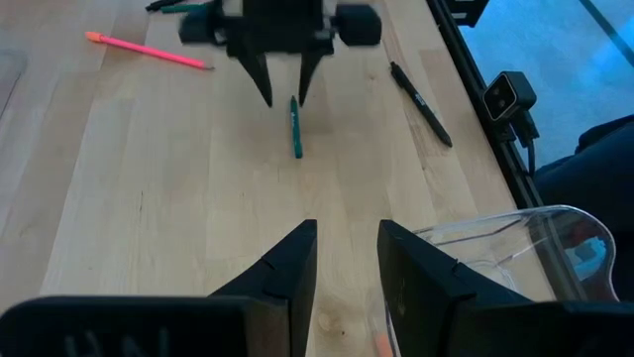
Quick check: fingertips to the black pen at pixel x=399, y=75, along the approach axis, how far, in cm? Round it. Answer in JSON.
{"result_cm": 35}
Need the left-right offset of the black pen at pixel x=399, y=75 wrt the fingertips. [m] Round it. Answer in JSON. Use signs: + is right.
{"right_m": 0.09}
